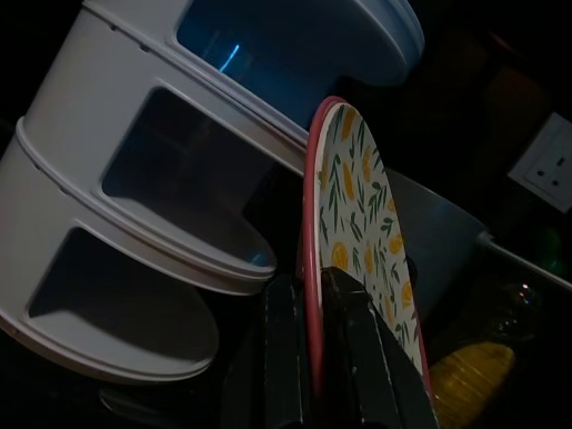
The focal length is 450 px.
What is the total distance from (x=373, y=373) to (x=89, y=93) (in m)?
0.241

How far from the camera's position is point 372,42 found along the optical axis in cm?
28.6

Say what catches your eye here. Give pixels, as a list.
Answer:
- white tiered rack (129, 180)

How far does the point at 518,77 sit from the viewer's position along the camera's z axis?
50.1 cm

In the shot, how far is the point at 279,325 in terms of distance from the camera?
80mm

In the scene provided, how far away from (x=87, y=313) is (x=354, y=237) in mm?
233

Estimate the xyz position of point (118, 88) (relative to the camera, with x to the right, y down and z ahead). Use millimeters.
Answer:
(-95, -71, 250)

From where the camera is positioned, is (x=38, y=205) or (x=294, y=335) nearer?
(x=294, y=335)

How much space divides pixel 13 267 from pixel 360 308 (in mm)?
263

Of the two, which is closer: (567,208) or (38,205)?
(38,205)

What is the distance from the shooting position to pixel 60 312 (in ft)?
1.012

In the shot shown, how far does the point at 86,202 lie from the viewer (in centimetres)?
25.8

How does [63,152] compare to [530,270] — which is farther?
[530,270]

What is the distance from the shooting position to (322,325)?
0.085 m

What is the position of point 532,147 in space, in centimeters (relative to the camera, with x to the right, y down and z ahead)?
(27.3, -7.4, 51.1)

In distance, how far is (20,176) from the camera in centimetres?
26.8

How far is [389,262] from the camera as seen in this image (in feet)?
0.771

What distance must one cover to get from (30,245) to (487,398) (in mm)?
458
